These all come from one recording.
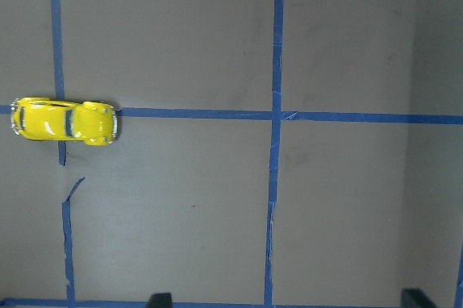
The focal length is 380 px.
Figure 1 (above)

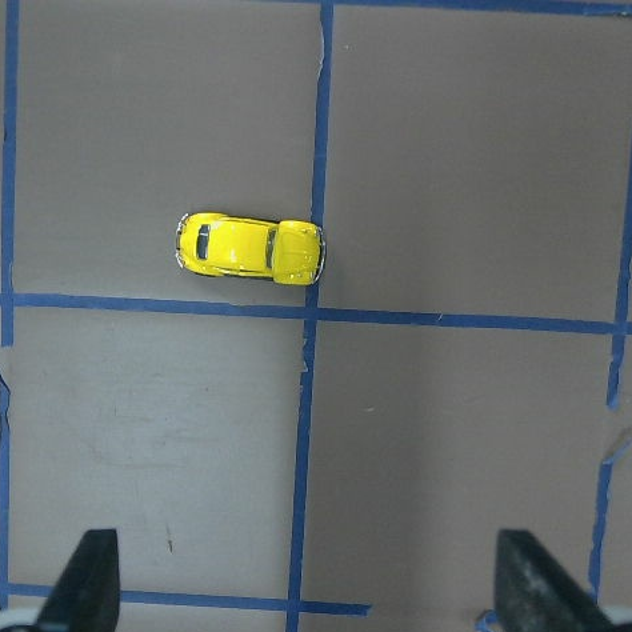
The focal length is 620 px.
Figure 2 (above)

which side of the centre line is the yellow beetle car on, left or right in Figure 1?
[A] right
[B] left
[B]
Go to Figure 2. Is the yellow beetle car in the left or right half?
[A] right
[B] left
[B]
